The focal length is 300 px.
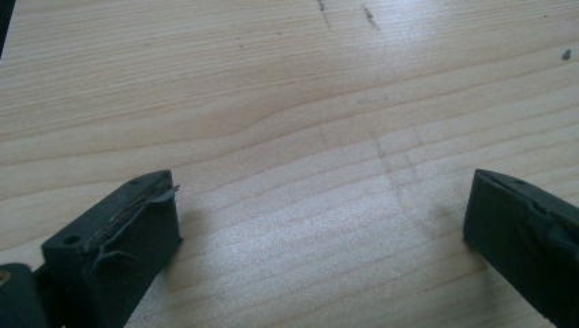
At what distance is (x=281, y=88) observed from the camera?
12.6 centimetres

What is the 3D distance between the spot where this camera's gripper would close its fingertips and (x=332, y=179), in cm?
0.8

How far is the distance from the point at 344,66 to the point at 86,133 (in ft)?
0.361

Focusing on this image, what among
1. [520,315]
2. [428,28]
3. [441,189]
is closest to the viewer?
[520,315]

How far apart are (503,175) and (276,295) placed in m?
0.074

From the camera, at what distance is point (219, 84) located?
12.7 cm

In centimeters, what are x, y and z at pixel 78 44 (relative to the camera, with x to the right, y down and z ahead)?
(-9.8, -5.6, 13.6)

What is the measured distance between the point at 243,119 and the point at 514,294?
107 mm

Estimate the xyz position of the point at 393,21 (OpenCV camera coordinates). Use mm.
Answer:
(50, -69, 143)

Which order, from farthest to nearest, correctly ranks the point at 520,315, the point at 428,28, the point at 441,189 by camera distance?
1. the point at 428,28
2. the point at 441,189
3. the point at 520,315

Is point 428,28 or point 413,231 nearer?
point 413,231

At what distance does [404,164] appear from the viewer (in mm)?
111

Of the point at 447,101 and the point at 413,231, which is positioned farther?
the point at 447,101

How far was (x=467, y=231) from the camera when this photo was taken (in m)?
0.095

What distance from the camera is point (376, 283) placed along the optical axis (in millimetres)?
94

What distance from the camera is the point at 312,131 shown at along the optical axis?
4.62 inches

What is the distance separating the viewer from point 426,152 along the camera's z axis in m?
0.113

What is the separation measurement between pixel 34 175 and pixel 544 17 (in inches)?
9.18

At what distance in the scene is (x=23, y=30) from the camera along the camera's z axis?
5.51 inches

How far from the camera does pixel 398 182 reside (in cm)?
10.8

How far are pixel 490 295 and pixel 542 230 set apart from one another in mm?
42

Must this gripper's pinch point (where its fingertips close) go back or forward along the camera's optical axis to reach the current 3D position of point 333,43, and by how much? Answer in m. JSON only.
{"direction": "forward", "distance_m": 0.023}

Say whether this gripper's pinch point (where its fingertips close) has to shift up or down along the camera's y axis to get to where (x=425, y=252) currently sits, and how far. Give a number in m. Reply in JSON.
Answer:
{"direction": "down", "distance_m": 0.022}

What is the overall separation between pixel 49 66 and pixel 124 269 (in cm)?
11.8

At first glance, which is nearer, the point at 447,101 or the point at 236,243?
the point at 236,243

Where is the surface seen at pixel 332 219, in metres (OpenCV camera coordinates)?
(0.015, 0.019, 0.103)

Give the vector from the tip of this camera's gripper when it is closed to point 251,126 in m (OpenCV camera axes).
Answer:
(-0.025, -0.022, 0.005)
